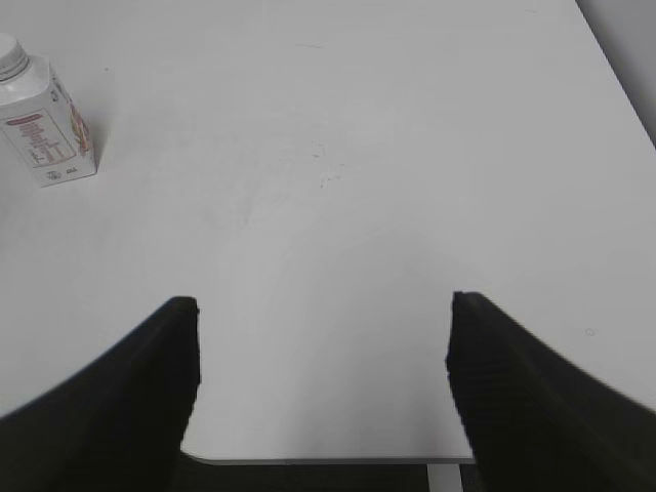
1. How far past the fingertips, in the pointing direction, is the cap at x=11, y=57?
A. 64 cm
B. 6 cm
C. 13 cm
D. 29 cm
D
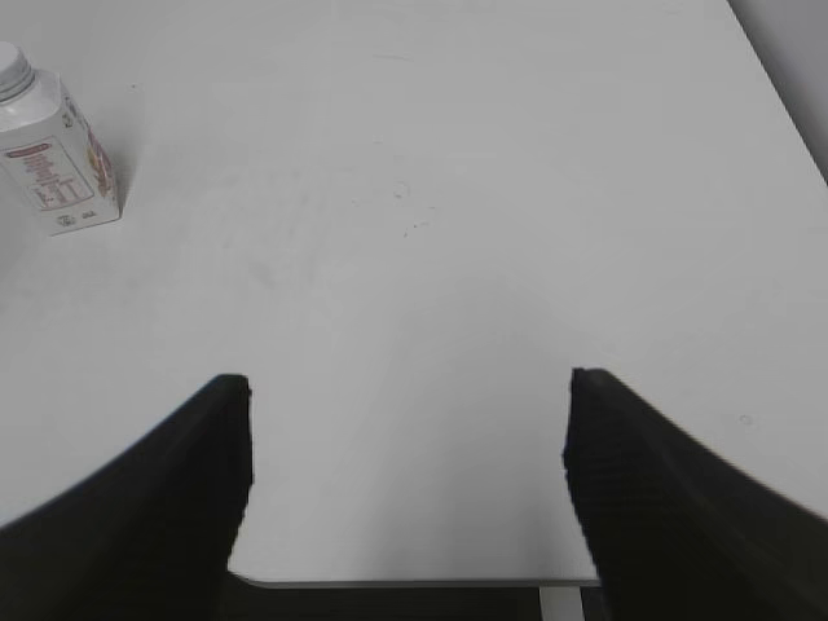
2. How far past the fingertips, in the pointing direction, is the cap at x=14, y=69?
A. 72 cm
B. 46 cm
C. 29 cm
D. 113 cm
C
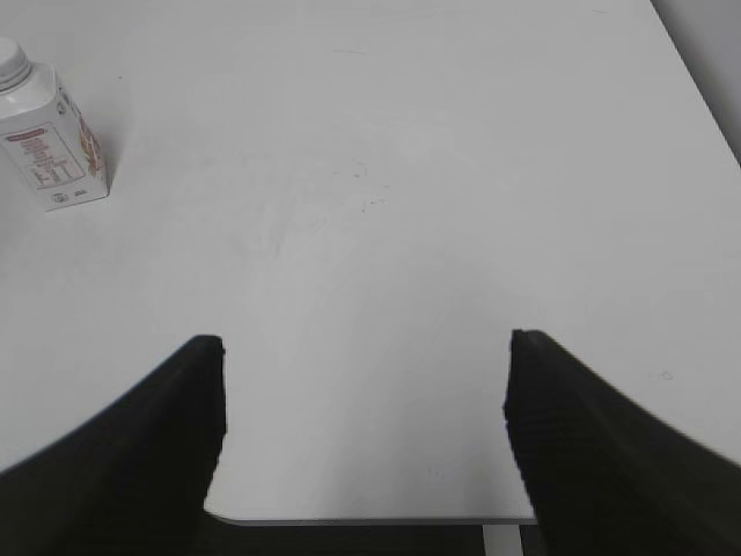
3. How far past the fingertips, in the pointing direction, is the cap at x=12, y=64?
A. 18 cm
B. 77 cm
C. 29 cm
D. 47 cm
C
